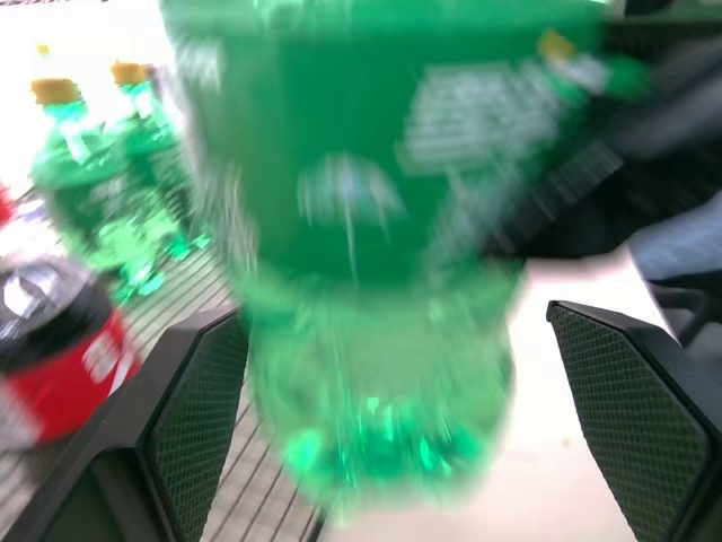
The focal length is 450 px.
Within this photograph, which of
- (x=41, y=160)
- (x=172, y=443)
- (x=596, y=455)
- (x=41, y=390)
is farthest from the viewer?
(x=41, y=160)

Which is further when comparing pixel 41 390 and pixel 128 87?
pixel 128 87

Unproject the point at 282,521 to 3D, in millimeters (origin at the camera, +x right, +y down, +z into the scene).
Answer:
(-35, 112, 199)

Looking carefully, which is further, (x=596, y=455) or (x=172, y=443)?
(x=596, y=455)

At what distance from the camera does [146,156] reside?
0.322 metres

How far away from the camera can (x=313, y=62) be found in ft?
0.160

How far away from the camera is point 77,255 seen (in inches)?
12.61

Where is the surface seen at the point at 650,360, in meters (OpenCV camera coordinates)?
(0.045, 0.014, 0.069)

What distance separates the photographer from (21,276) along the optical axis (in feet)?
0.515

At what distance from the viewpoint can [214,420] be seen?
7.7 centimetres

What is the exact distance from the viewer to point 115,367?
18.1 centimetres

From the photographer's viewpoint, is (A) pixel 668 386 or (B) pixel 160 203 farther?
(B) pixel 160 203

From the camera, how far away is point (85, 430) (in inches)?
2.29

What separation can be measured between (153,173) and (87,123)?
0.055m

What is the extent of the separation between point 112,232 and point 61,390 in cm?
17.3

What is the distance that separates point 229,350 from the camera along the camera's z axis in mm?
86

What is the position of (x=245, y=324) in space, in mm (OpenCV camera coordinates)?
(-25, 11, 96)

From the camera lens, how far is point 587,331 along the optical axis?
0.286 feet

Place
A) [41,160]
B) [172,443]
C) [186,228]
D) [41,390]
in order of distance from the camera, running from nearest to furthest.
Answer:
1. [172,443]
2. [41,390]
3. [41,160]
4. [186,228]

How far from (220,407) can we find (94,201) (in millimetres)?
275

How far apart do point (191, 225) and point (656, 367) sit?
38.0 cm

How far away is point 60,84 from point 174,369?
0.289 m
